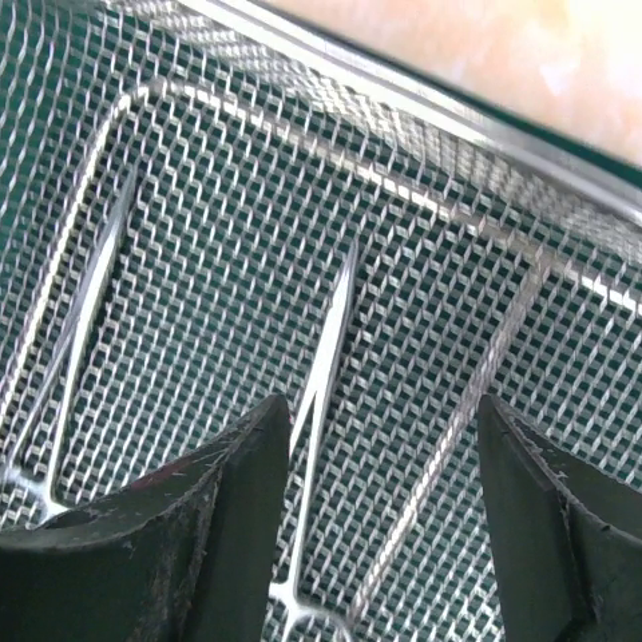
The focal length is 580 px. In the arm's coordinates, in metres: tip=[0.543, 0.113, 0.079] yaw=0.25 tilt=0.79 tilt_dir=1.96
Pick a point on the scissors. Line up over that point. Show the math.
Scissors: at (3, 474)
Where the gripper would land: (404, 373)
Offset right in the picture ≈ -0.155 m
Offset up in the picture ≈ -0.044 m
Picture right, in the arm's axes = (cos(yaw), sin(yaw)) = (cos(0.25), sin(0.25)) = (0.969, 0.247)
Picture up, in the arm's axes = (-sin(yaw), cos(yaw)) = (-0.247, 0.969)
Move = offset right · picture right + offset up · picture up = -0.155 · (0.969, 0.247) + (-0.044) · (-0.247, 0.969) = (-0.139, -0.081) m
Goal = tip + move = (0.543, 0.113) + (-0.139, -0.081) = (0.404, 0.032) m
Distance to move = √((-0.139)² + (-0.081)²) = 0.161 m
Lined up to begin with (within 0.02 m)? 0.161 ≥ 0.02, so no
